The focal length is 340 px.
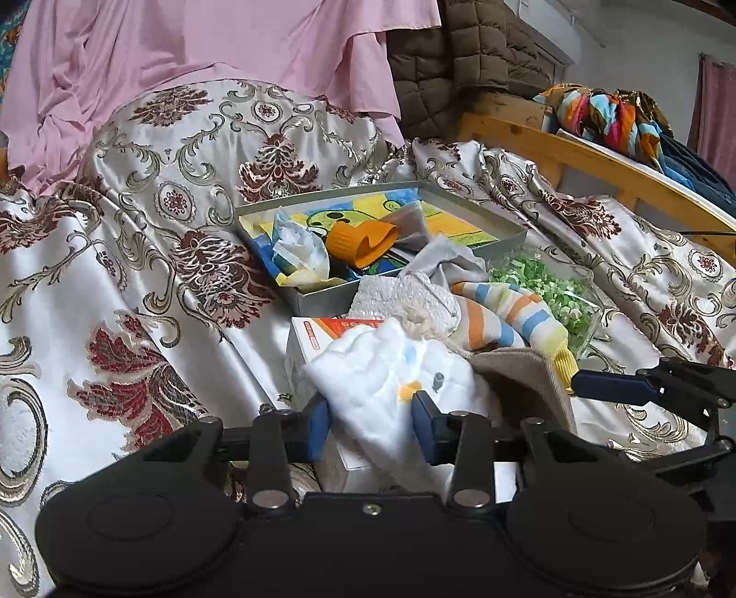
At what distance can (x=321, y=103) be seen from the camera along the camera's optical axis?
0.597m

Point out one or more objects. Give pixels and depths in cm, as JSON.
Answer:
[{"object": "tray", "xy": [322, 299], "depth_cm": 29.6}, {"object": "bedspread", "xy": [152, 257], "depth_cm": 26.4}, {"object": "pink sheet", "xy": [206, 50], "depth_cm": 61.3}, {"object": "white cloth", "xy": [395, 372], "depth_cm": 16.3}, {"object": "bed rail", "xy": [575, 157], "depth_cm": 57.7}, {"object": "brown quilted jacket", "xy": [464, 60], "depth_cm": 63.7}]

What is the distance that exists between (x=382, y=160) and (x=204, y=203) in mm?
422

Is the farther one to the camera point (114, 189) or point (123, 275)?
point (114, 189)

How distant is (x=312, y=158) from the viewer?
0.567 meters

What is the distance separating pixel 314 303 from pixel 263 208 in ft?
0.809

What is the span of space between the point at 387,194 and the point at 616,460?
567 millimetres

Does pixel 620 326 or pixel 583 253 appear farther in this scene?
pixel 583 253

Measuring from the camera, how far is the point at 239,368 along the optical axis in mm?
200

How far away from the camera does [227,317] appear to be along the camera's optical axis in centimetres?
26.5

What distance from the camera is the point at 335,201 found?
525 millimetres

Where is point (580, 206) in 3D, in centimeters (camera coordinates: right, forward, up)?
(34.9, 48.0, 18.7)

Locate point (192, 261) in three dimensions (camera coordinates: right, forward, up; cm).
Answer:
(-20.1, 34.3, 6.4)

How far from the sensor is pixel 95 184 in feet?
1.150

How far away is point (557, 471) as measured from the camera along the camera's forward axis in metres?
0.063

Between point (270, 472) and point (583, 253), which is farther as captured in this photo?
point (583, 253)

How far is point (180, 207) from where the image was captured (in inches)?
15.76

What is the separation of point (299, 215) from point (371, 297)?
0.862ft
